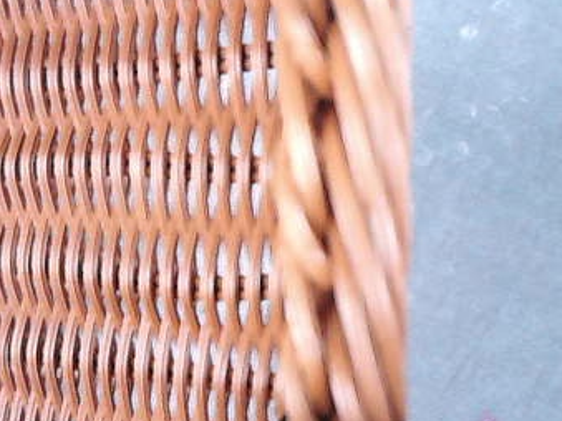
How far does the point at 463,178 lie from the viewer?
476 mm

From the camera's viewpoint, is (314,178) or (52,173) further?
(52,173)

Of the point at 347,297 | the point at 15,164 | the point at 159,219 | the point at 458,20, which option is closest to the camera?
the point at 347,297

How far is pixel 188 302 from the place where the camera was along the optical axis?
0.637 feet

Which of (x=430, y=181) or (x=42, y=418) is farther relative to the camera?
(x=430, y=181)

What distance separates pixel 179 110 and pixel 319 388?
12.9cm

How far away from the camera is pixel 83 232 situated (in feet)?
0.697

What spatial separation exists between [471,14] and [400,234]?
479 millimetres

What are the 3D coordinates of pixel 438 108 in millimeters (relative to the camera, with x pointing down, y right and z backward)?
(-68, 105, -498)

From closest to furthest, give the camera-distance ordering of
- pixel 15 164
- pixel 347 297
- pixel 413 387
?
pixel 347 297
pixel 15 164
pixel 413 387

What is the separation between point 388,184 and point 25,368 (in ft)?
0.560

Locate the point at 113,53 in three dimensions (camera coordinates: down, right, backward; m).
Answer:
(-0.042, -0.044, -0.210)

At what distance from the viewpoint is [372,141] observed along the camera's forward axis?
0.265 feet

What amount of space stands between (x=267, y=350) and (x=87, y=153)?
77 mm

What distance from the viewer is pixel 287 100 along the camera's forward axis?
0.285 feet

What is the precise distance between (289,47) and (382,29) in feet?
0.037

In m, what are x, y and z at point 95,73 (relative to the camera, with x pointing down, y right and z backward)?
(-0.037, -0.050, -0.213)

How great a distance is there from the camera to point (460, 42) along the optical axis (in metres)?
0.516

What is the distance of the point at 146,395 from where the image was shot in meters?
0.199

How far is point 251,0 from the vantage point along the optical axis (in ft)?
0.622

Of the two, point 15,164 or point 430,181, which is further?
point 430,181

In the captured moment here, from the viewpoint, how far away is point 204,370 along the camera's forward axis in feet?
0.626

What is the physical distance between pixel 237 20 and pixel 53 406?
118 mm
